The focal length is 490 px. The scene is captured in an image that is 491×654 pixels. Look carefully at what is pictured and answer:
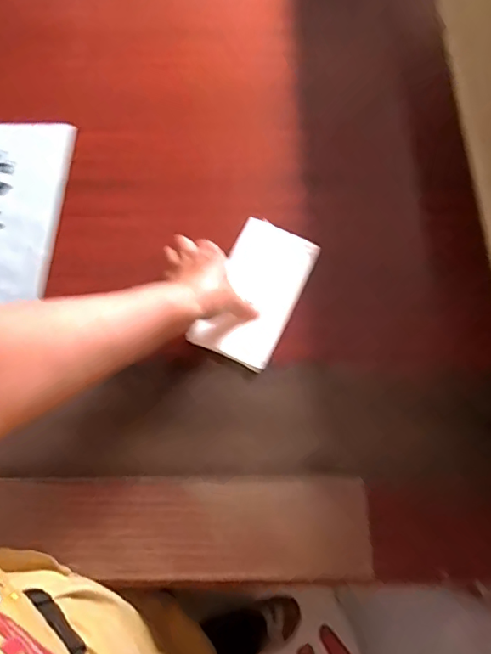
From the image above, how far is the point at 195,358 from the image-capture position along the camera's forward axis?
0.550 metres

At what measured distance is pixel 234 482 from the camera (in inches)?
19.75

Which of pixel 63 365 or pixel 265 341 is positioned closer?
pixel 63 365

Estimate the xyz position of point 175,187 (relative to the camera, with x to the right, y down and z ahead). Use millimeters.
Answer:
(-94, -188, 653)

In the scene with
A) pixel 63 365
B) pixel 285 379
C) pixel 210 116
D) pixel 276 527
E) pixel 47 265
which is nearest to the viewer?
pixel 63 365

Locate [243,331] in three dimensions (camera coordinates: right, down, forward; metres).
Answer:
(-0.002, 0.005, 0.555)

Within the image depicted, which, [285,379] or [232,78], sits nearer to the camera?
[285,379]

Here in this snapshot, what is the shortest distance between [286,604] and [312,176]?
979mm

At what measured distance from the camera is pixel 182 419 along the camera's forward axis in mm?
534

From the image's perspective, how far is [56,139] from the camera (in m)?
0.655

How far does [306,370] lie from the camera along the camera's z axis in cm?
53.9

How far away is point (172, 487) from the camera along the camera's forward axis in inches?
19.72

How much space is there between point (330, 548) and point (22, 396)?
316 mm

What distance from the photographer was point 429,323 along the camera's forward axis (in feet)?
1.809

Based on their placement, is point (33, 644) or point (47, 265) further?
point (47, 265)

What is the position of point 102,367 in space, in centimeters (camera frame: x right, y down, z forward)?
(-11.5, 3.2, 38.9)

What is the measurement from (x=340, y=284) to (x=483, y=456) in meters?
0.240

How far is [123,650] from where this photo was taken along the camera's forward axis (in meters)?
0.393

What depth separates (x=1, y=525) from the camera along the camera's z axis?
18.49 inches

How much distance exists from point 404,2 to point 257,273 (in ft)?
2.453

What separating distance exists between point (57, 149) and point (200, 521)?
1.667 feet

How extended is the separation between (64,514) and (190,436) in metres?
0.145

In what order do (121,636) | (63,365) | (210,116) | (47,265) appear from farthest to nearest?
1. (210,116)
2. (47,265)
3. (121,636)
4. (63,365)
